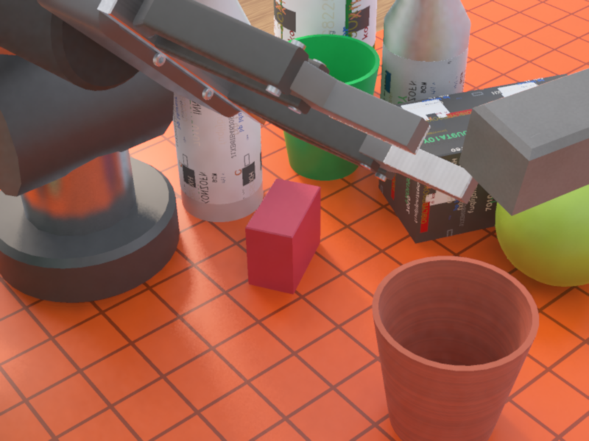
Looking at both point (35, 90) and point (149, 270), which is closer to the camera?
point (35, 90)

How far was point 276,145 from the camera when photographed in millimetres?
692

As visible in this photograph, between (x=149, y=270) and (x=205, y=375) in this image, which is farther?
(x=149, y=270)

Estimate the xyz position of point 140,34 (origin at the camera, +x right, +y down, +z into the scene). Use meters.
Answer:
(-0.051, -0.062, 0.312)

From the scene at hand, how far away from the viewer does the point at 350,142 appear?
13.43 inches

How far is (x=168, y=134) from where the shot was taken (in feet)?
2.31

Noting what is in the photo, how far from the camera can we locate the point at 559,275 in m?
0.54

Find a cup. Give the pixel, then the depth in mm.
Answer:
(451,331), 492 mm

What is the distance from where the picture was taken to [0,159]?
510 millimetres

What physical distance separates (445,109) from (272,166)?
0.447ft

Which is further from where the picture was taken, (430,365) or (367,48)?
(367,48)

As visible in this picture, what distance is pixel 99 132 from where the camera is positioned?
0.51 metres

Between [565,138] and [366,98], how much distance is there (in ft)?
0.19

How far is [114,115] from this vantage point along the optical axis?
510 mm

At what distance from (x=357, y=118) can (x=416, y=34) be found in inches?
13.64

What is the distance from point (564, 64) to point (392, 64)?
0.23 metres

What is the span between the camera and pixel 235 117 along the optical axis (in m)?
0.57

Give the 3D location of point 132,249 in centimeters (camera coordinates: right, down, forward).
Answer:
(-9.5, 1.7, 55.0)
